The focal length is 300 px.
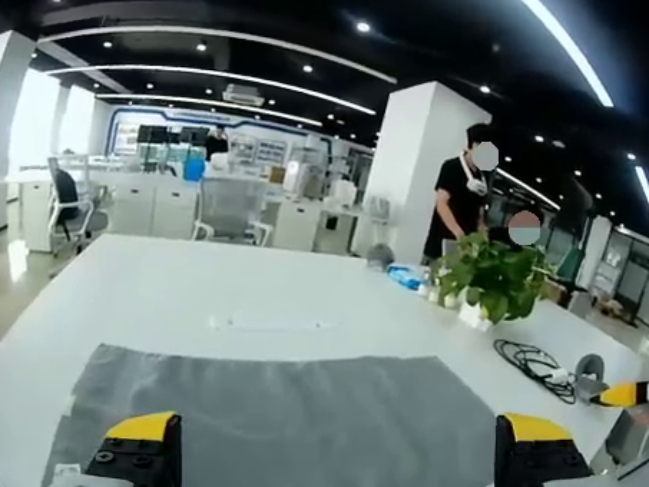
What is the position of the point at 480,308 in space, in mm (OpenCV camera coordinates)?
(463, 185, 806)

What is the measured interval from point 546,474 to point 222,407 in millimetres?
421

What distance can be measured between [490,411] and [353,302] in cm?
48.8

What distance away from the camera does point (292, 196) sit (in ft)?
10.790

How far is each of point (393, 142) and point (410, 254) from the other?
1.504 m

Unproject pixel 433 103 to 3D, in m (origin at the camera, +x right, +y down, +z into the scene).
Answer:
(1.248, -1.712, 3.216)

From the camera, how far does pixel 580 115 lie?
2517 millimetres

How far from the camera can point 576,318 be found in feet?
4.224

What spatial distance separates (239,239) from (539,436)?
2.579 m

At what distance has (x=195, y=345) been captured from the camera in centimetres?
49.8

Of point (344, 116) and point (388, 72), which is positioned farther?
point (344, 116)

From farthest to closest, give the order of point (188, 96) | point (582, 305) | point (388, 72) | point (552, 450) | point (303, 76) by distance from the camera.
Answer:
point (188, 96)
point (303, 76)
point (388, 72)
point (582, 305)
point (552, 450)

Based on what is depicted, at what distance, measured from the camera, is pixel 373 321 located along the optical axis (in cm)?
76.7

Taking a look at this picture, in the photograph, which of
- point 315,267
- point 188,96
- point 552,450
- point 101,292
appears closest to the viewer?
point 552,450

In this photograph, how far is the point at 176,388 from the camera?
38.1cm

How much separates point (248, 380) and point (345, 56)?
4186mm

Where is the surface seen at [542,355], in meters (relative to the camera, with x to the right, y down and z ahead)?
(0.688, 0.338, 0.733)

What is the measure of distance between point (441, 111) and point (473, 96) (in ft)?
2.423

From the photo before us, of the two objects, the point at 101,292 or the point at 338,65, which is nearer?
the point at 101,292

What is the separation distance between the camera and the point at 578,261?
1.556 meters

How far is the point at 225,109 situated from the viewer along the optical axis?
5.926m

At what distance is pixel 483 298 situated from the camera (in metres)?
0.776

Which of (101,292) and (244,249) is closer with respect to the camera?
(101,292)
